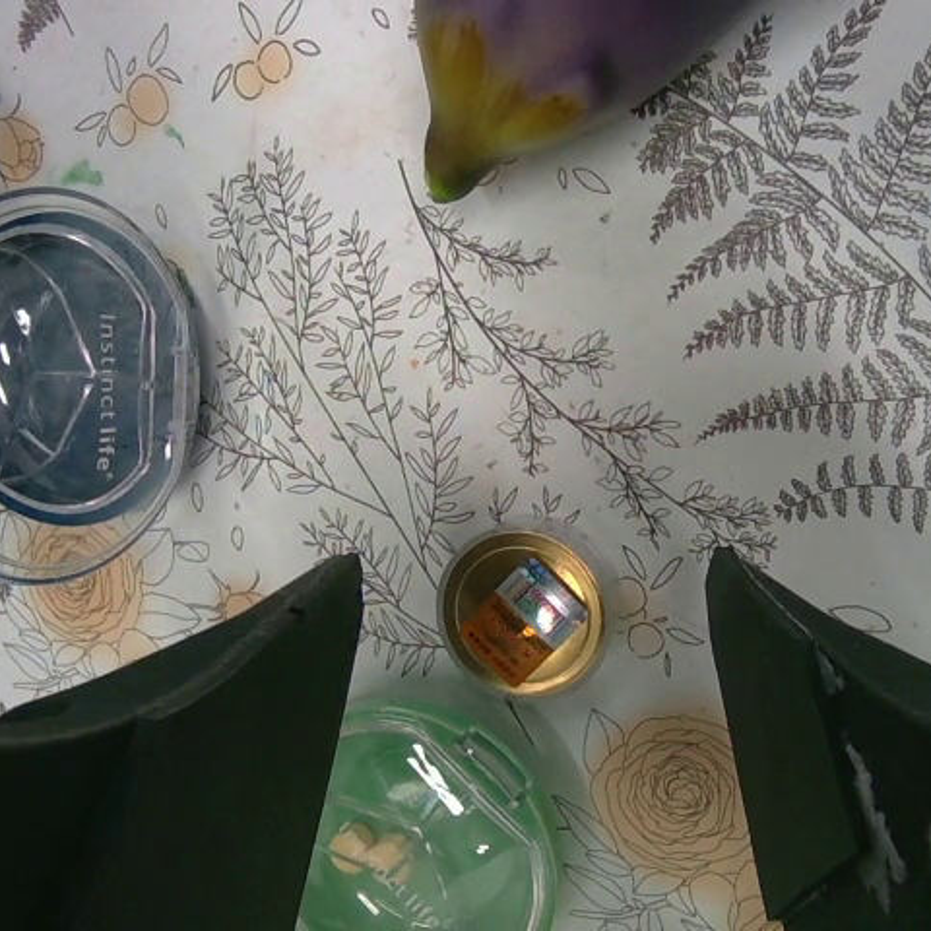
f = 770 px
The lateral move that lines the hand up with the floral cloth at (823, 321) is 6 cm to the right.
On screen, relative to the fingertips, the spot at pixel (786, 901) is lower.
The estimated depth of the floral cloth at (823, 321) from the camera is 15 cm.
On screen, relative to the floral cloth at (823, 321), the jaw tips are lower.
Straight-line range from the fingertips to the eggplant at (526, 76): 9 cm.
